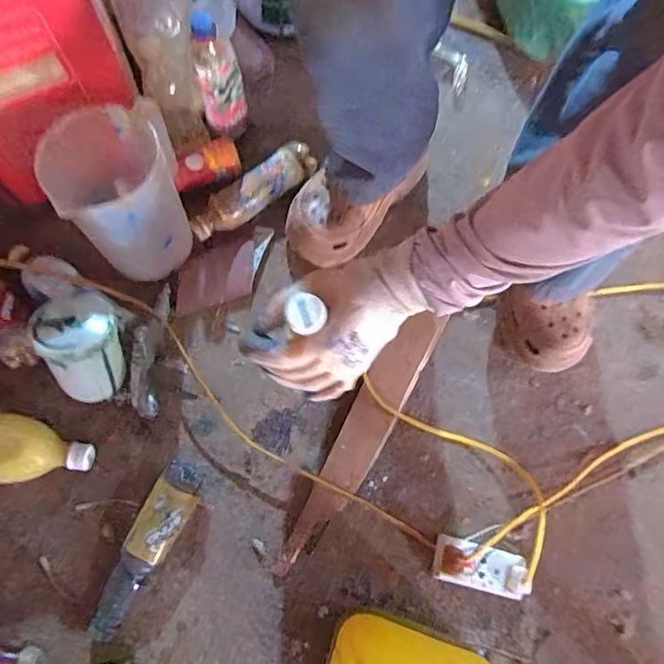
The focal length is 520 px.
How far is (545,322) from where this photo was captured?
68.2 cm

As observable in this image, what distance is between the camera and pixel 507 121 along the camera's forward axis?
2.812ft

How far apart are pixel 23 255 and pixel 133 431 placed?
0.275 m

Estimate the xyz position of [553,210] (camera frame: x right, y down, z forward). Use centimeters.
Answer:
(13.0, -7.1, 30.6)

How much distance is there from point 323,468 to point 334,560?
111 mm

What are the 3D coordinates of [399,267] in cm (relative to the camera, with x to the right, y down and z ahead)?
(5.0, -4.8, 38.7)

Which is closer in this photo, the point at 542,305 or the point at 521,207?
the point at 521,207

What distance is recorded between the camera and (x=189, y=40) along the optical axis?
0.659 metres

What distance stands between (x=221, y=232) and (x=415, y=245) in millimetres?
427

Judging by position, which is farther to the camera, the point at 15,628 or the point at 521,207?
the point at 15,628

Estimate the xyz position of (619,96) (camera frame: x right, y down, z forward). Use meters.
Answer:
(0.161, -0.132, 0.292)

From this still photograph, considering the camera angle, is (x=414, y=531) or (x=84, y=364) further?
(x=414, y=531)

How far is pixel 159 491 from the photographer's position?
0.609 metres

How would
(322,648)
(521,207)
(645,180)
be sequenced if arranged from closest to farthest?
1. (645,180)
2. (521,207)
3. (322,648)

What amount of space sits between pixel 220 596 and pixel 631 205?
615mm

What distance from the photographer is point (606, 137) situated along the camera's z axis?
28.5cm

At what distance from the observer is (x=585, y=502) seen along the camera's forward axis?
0.682m

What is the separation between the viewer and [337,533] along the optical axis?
0.659 metres

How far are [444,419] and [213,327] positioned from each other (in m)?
0.341

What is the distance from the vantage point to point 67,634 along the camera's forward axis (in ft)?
1.957

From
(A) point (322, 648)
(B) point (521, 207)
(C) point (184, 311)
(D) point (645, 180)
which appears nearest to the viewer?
(D) point (645, 180)

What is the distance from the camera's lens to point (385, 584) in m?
0.642

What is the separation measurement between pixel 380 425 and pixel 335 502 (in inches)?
4.46
